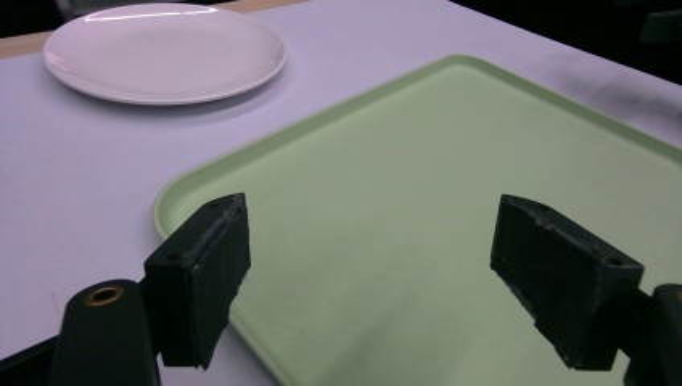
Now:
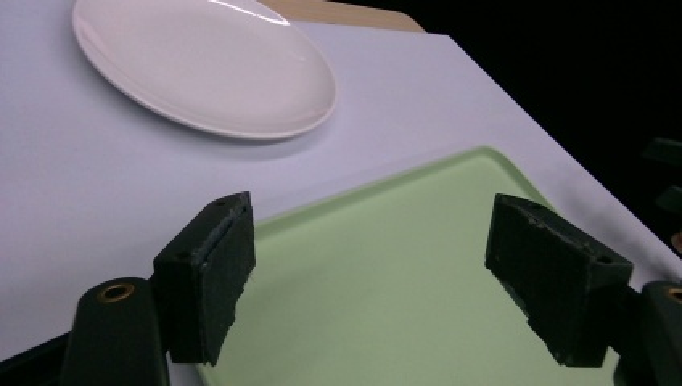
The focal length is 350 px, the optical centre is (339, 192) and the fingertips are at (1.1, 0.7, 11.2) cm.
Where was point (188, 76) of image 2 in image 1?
[151, 73]
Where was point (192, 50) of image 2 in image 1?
[149, 55]
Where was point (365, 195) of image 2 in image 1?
[332, 118]
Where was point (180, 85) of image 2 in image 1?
[144, 81]
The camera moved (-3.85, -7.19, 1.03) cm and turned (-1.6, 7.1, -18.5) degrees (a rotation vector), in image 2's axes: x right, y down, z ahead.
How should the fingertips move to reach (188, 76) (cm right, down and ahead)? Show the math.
Match in image 1: (151, 73)
Lens distortion: small
Corrected for the turn = (151, 73) rotated by (1.6, -7.1, 18.5) degrees = (144, -12)
Shift in y = -12 - 76 = -88 px
Pixels from centre = -12 - 192 = -204 px
Depth = (focal length * move down - pixels from centre * move ahead) / shift = (350 * (-7.19) - (-204) * 1.03) / (-88) = (-2516.5 - (-210.12)) / (-88) = -2306.38 / (-88) = 26.2 cm
Right of the camera: about -11.4 cm
Down from the camera: about -8.8 cm
From the fingertips = (right, down, depth) - fingertips = (-11.4, -8.8, 26.2) - (1.1, 0.7, 11.2) = (-12.5, -9.5, 15.0) cm
Between the fingers? no
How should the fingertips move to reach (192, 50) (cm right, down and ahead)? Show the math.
Match in image 1: (149, 55)
Lens distortion: small
Corrected for the turn = (149, 55) rotated by (1.6, -7.1, 18.5) degrees = (148, -32)
Shift in y = -32 - 50 = -82 px
Pixels from centre = -32 - 192 = -224 px
Depth = (focal length * move down - pixels from centre * move ahead) / shift = (350 * (-7.19) - (-224) * 1.03) / (-82) = (-2516.5 - (-230.72)) / (-82) = -2285.78 / (-82) = 27.9 cm
Right of the camera: about -11.9 cm
Down from the camera: about -11.4 cm
From the fingertips = (right, down, depth) - fingertips = (-11.9, -11.4, 27.9) - (1.1, 0.7, 11.2) = (-13.0, -12.1, 16.7) cm
Between the fingers? no
